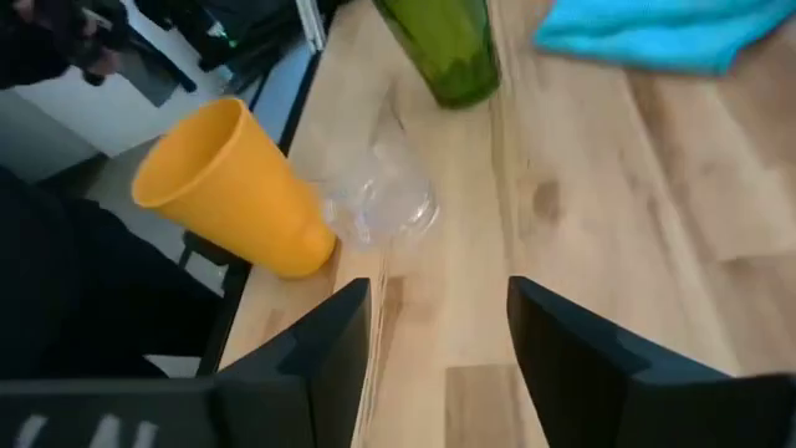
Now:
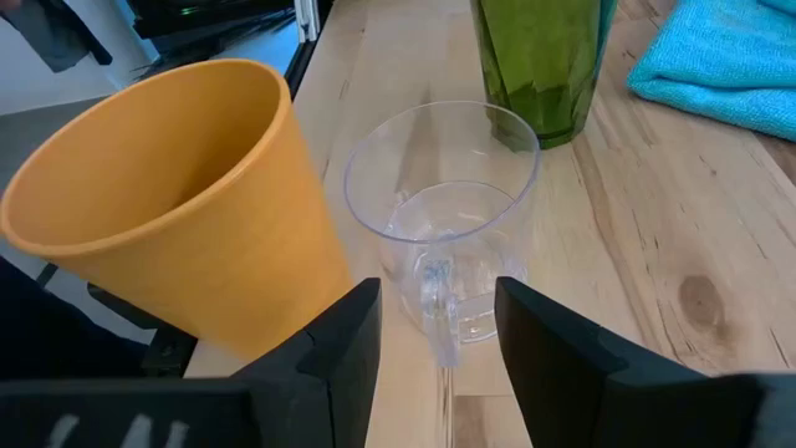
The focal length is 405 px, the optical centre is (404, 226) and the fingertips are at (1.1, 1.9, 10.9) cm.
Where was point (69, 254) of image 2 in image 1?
[157, 205]
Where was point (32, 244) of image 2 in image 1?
[144, 203]
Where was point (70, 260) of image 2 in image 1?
[160, 208]
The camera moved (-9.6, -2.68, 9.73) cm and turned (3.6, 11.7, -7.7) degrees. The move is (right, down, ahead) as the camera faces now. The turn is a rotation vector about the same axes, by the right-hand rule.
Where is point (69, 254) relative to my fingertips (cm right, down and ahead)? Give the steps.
Match in image 1: (157, 205)
Lens distortion: small
Without the rotation = (157, 205) rotated by (-3.6, -11.7, 7.7) degrees = (32, 185)
Parallax in y = 185 - 254 = -69 px
Pixels from centre = 185 - 226 = -41 px
Depth = (focal length × move down - pixels from centre × move ahead) / parallax = (405 × (-2.68) - (-41) × 9.73) / (-69) = (-1085.4 - (-398.93)) / (-69) = -686.47 / (-69) = 9.9 cm
Right of the camera = (x - centre x) × depth / focal length = (69 - 404) × 9.9 / 405 = -8.2 cm
Down from the camera = (y - centre y) × depth / focal length = (254 - 226) × 9.9 / 405 = 0.7 cm
Offset = (right, down, depth) - fingertips = (-8.2, 0.7, 9.9) - (1.1, 1.9, 10.9) = (-9.3, -1.2, -1.0) cm
Between the fingers? no
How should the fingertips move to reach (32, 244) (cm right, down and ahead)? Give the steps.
Match in image 1: (144, 203)
Lens distortion: small
Without the rotation = (144, 203) rotated by (-3.6, -11.7, 7.7) degrees = (14, 180)
Parallax in y = 180 - 244 = -64 px
Pixels from centre = 180 - 226 = -46 px
Depth = (focal length × move down - pixels from centre × move ahead) / parallax = (405 × (-2.68) - (-46) × 9.73) / (-64) = (-1085.4 - (-447.58)) / (-64) = -637.82 / (-64) = 10.0 cm
Right of the camera = (x - centre x) × depth / focal length = (32 - 404) × 10.0 / 405 = -9.2 cm
Down from the camera = (y - centre y) × depth / focal length = (244 - 226) × 10.0 / 405 = 0.4 cm
Offset = (right, down, depth) - fingertips = (-9.2, 0.4, 10.0) - (1.1, 1.9, 10.9) = (-10.3, -1.5, -0.9) cm
Between the fingers? no
